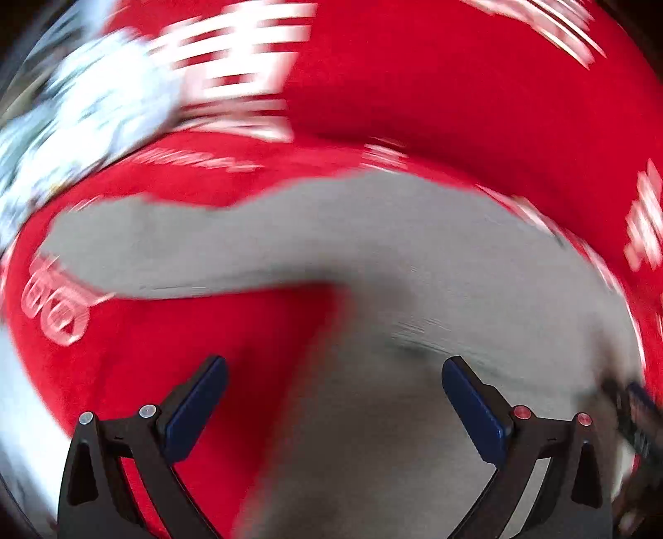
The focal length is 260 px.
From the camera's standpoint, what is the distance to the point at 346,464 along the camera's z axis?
0.10m

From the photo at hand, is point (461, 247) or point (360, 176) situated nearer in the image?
point (461, 247)

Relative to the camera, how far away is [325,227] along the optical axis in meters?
0.19

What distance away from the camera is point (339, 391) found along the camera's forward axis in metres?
0.12

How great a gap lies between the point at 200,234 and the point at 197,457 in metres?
0.18

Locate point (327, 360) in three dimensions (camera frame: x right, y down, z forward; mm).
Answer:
(-3, 41, 133)

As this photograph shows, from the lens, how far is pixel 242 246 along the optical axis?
0.590 ft

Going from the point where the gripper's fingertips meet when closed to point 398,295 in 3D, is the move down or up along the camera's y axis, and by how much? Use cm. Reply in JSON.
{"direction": "up", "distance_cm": 2.7}

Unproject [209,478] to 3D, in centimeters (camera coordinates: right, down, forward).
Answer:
(-6.4, 10.0, 9.1)

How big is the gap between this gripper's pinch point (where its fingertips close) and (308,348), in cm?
1.5

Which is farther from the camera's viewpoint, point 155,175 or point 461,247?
point 155,175

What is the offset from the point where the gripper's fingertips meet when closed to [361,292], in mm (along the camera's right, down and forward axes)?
(17, -29, 27)

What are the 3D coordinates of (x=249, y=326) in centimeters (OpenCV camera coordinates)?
(-5.0, 2.6, 14.4)

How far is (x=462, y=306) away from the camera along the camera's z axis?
0.522ft

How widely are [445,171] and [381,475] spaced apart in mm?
377

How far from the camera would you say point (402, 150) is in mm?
335

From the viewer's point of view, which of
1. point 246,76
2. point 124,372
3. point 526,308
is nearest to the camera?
point 124,372

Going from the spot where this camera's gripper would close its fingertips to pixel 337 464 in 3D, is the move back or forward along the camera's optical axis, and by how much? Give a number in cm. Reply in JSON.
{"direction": "back", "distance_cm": 2.9}

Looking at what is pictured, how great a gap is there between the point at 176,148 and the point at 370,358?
15.74 inches

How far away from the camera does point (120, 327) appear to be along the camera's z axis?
14.4 cm

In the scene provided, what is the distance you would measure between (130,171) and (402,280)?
372 mm

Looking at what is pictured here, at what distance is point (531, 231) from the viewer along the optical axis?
256 mm

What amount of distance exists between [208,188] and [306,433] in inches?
10.69

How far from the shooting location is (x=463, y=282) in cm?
17.4

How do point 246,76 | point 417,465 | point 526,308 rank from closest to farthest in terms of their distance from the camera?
1. point 417,465
2. point 526,308
3. point 246,76

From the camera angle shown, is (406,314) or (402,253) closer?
(406,314)

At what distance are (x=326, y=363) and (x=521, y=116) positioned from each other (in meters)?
0.38
